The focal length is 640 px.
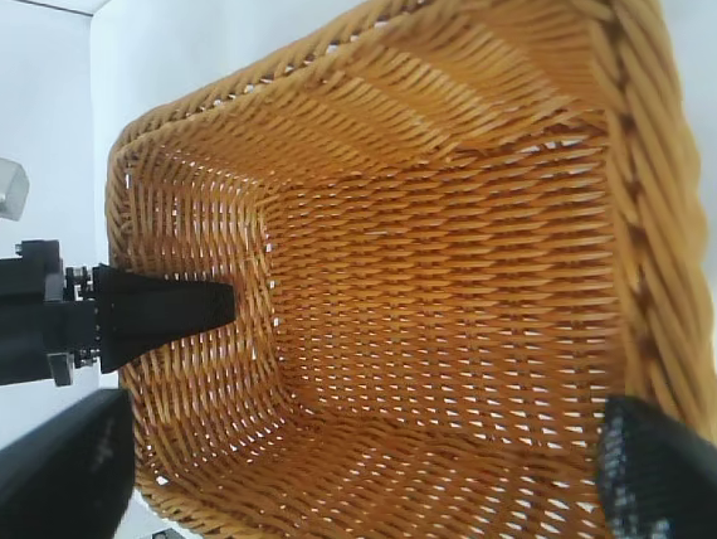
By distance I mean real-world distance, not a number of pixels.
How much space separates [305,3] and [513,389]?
306 mm

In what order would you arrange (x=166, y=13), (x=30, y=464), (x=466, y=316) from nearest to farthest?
1. (x=30, y=464)
2. (x=466, y=316)
3. (x=166, y=13)

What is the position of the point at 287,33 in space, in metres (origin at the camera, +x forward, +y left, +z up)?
(0.477, 0.050, 0.169)

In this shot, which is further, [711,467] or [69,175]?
[69,175]

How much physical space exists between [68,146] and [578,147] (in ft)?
2.184

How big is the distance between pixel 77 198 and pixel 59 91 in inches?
4.81

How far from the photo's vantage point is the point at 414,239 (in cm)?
34.3

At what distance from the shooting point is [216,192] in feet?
1.292

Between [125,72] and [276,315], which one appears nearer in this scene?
[276,315]

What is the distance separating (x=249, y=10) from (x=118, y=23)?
0.262m

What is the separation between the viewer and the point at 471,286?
319mm

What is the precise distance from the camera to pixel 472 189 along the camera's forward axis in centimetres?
31.8

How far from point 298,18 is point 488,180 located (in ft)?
0.757

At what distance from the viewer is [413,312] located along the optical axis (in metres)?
0.344

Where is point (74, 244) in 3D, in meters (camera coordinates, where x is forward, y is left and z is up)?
(0.793, 0.333, 0.029)

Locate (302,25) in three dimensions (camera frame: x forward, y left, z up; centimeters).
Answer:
(46.4, 3.9, 17.0)

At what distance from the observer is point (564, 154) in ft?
0.927

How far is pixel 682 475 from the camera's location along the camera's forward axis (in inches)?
3.82

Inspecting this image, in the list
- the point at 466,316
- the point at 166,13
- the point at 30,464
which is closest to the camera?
the point at 30,464

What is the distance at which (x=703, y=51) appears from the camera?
26.2 cm

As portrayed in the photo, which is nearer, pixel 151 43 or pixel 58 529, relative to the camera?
pixel 58 529

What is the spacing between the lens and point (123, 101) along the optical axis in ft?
2.313

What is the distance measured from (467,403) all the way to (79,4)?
674 millimetres
